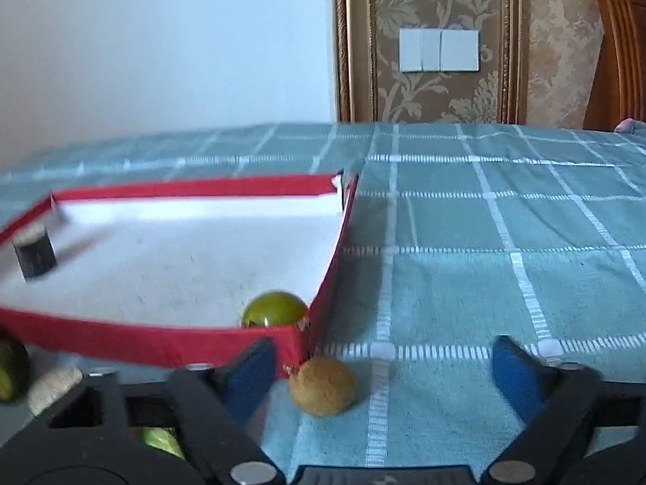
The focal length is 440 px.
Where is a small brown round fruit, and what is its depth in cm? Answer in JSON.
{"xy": [321, 386], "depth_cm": 17.6}
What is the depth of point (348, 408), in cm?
19.0
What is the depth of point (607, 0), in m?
0.839
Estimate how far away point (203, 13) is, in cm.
77.4
